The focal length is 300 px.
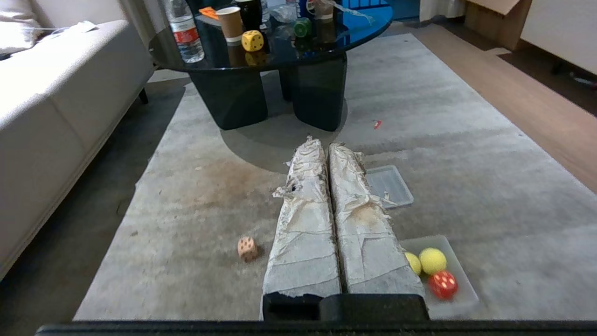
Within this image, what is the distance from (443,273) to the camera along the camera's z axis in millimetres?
715

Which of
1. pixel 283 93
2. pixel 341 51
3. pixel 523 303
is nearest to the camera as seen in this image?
pixel 523 303

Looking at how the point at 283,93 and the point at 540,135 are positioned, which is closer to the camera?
the point at 540,135

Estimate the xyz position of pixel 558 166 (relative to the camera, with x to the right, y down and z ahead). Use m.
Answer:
(0.878, -0.018, 1.005)

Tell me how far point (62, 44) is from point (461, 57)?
2015mm

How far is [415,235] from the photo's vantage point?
2.836ft

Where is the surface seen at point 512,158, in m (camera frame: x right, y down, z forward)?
(0.756, -0.045, 1.053)

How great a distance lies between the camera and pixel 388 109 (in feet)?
4.55

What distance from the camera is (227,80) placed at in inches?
48.42

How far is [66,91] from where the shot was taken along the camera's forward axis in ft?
3.37

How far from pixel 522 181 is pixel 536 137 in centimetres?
28.9

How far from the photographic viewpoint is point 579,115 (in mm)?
1209

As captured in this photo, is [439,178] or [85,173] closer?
[439,178]

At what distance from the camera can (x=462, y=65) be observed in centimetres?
164.7

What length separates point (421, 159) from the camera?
3.630ft

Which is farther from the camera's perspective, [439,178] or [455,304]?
[439,178]

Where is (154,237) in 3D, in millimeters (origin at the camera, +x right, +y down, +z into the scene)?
(-474, 217, 983)

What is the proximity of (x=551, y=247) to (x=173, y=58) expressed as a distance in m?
1.23

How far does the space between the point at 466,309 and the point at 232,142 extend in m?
1.04

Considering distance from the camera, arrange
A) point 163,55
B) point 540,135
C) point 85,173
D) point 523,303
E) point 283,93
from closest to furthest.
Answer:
point 523,303
point 163,55
point 540,135
point 85,173
point 283,93

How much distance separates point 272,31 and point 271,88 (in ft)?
1.95

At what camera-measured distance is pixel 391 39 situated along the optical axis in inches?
80.54

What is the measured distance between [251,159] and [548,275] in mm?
996
